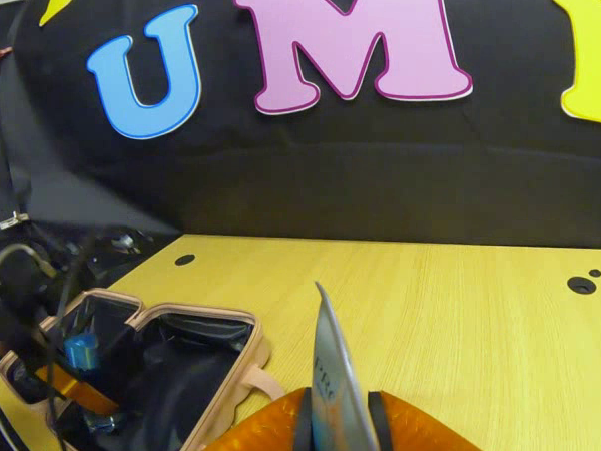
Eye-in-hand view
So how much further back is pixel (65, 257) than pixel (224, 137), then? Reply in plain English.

Relative to the camera, pixel (65, 257) is deeper than pixel (224, 137) by 15.2 centimeters.

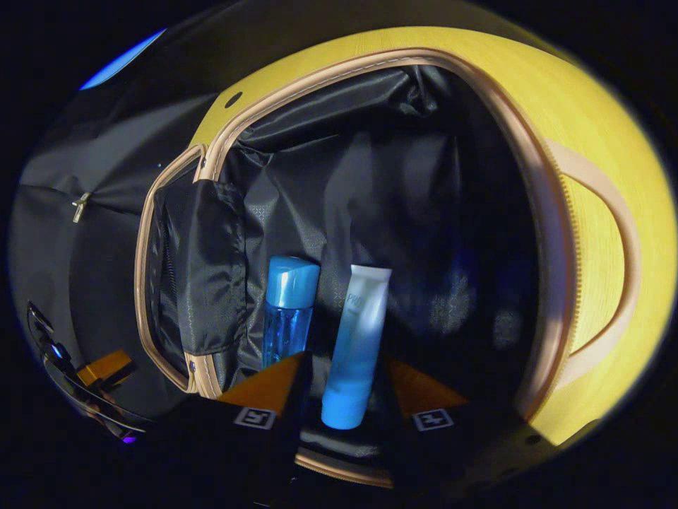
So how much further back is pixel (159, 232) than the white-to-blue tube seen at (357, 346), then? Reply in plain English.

Relative to the camera, pixel (159, 232) is deeper than the white-to-blue tube seen at (357, 346) by 15.9 centimeters.

